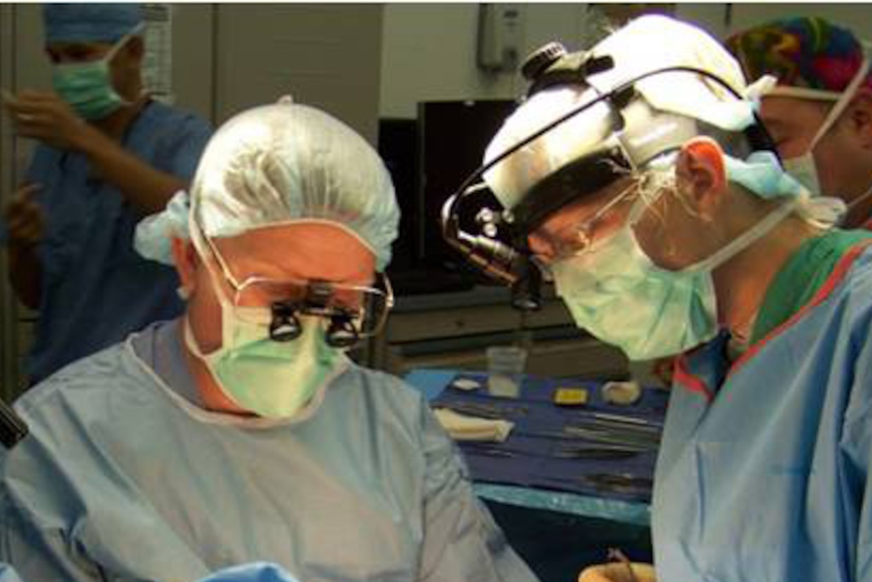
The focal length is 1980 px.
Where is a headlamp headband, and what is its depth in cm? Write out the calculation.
Position in the image: (566, 176)
Edges: (469, 259), (671, 65)
Size in pixels = √((671 − 469)² + (259 − 65)²) = 280 px
Actual size ≈ 24.3 cm
Depth = focal length × actual size ÷ size in pixels = 1980 × 24.3 ÷ 280 = 171.8 cm
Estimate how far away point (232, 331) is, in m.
1.736
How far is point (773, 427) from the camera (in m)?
1.652
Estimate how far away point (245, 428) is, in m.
1.780
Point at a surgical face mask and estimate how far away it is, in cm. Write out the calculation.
Position in the image: (648, 289)
Edges: (567, 306), (794, 209)
Size in pixels = √((794 − 567)² + (306 − 209)²) = 247 px
Actual size ≈ 22.0 cm
Depth = focal length × actual size ÷ size in pixels = 1980 × 22.0 ÷ 247 = 176.4 cm
